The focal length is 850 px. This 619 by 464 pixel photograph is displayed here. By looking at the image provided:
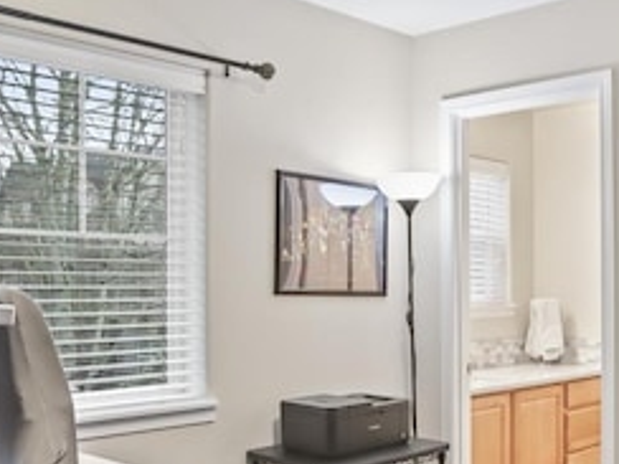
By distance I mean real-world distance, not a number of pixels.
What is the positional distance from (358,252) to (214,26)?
3.75ft

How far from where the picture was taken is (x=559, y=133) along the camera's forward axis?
568cm

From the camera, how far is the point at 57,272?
2.96 m

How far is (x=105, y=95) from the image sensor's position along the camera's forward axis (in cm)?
313

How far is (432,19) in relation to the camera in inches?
152

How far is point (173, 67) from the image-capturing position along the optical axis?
324 cm

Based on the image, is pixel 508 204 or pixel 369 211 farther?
pixel 508 204

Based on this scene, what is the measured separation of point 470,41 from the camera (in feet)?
12.8

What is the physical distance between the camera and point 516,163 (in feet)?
18.4

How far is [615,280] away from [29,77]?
225 centimetres

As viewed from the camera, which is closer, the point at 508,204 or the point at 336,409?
the point at 336,409

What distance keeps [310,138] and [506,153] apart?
2.28 metres

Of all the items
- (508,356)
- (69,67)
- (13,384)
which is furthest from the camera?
(508,356)

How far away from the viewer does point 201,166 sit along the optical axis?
3.33 m

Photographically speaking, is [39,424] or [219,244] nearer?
[39,424]

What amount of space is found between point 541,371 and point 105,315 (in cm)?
284

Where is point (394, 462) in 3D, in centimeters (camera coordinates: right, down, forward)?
(34, 91, 329)

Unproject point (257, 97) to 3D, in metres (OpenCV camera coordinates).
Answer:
(-0.19, -0.53, 3.49)

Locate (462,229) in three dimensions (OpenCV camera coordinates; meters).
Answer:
(0.73, -0.01, 3.97)

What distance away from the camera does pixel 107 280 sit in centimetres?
309

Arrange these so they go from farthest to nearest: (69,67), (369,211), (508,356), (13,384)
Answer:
(508,356) → (369,211) → (69,67) → (13,384)

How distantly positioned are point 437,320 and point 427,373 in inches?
10.3

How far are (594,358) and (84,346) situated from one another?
3.60 metres
